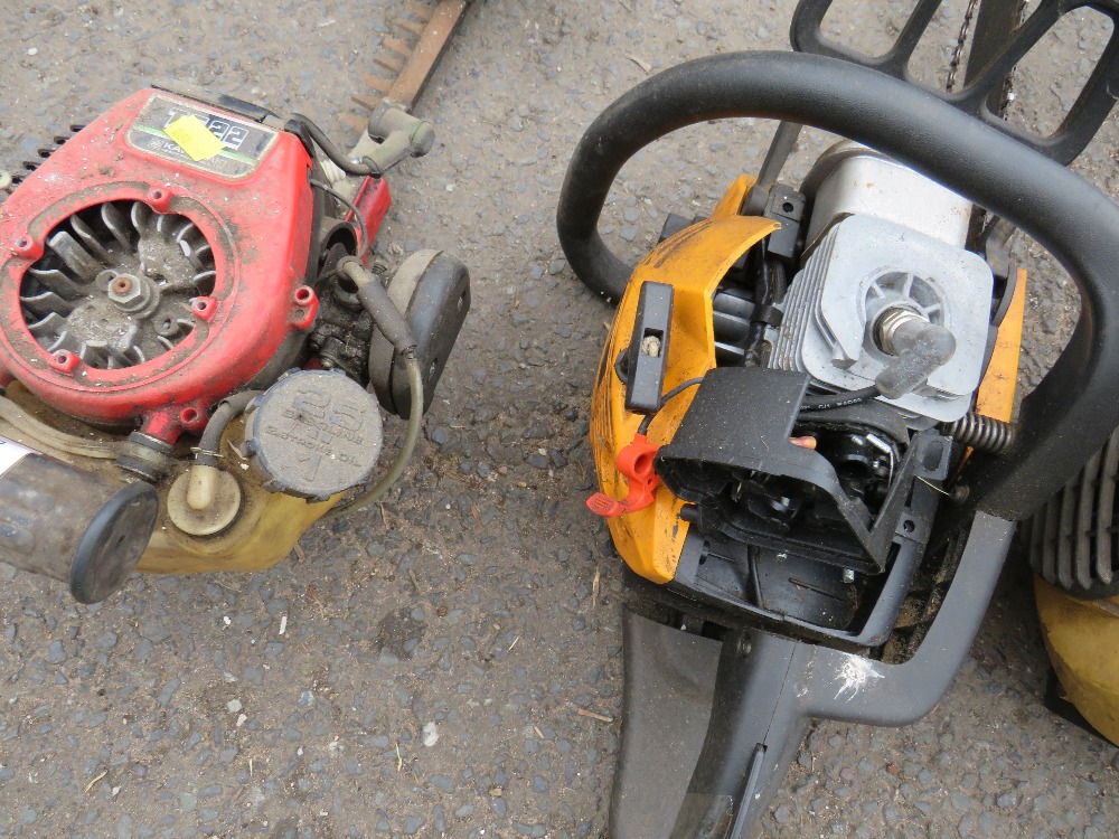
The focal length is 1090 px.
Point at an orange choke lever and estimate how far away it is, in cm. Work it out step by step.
Location: (635, 478)
Edge pixels: (608, 518), (651, 443)
Span in the image = √((651 - 608)² + (518 - 443)²) = 86 px
Actual span ≈ 3.5 cm
Distance from the camera = focal length × actual span / span in the image = 1090 × 3.5 / 86 = 44.4 cm
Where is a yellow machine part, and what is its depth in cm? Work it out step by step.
Location: (685, 364)
Edge pixels: (624, 558), (739, 179)
Span in the image = √((739 - 624)² + (558 - 179)²) = 396 px
Actual span ≈ 16.5 cm
Distance from the camera = focal length × actual span / span in the image = 1090 × 16.5 / 396 = 45.4 cm
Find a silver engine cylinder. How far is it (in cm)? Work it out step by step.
Location: (883, 291)
Edge pixels: (789, 291), (986, 336)
Span in the image = √((986 - 789)² + (336 - 291)²) = 202 px
Actual span ≈ 7.8 cm
Distance from the camera = focal length × actual span / span in the image = 1090 × 7.8 / 202 = 42.1 cm
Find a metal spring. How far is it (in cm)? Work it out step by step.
Location: (981, 433)
Edge pixels: (942, 425), (1013, 439)
Span in the image = √((1013 - 942)² + (439 - 425)²) = 72 px
Actual span ≈ 2.9 cm
Distance from the camera = focal length × actual span / span in the image = 1090 × 2.9 / 72 = 43.9 cm
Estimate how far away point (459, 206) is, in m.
0.643
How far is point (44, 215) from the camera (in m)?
0.438
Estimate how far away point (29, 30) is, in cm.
65.7
